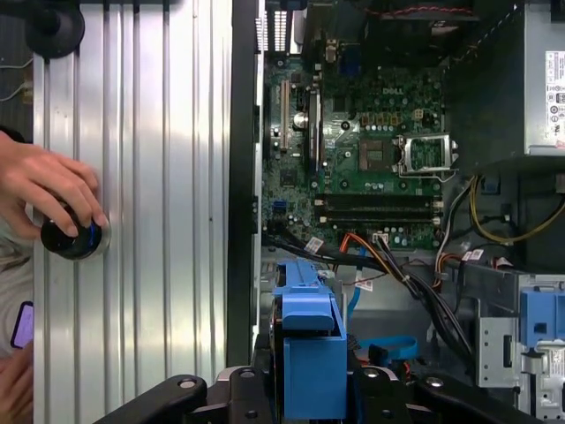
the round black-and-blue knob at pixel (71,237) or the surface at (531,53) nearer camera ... The surface at (531,53).
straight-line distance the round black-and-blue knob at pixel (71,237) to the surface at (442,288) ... 442 mm.
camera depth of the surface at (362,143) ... 443 mm.
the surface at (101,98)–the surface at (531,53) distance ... 488 mm.
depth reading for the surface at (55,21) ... 447 mm.
